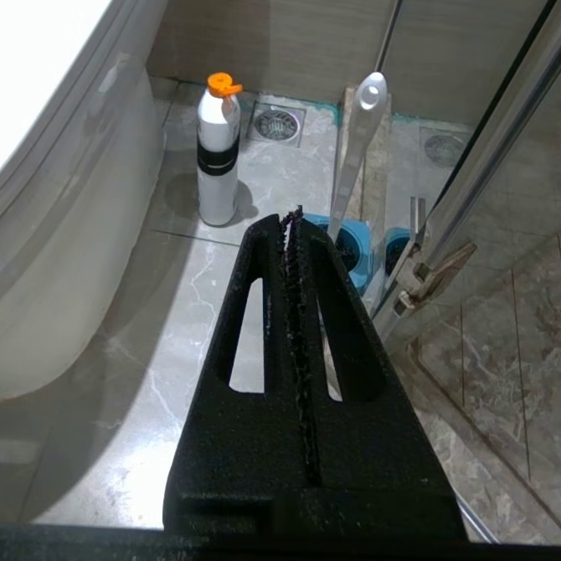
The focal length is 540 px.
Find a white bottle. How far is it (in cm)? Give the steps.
Location: (218, 105)
Edges: (198, 148), (238, 150)
Apparent size = √((238 - 198)² + (150 - 148)²) = 40 px
True size ≈ 5.1 cm
Distance = focal length × true size / apparent size = 540 × 5.1 / 40 = 68.8 cm
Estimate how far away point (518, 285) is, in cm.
74.3
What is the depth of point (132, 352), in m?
0.698
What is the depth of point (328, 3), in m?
0.822
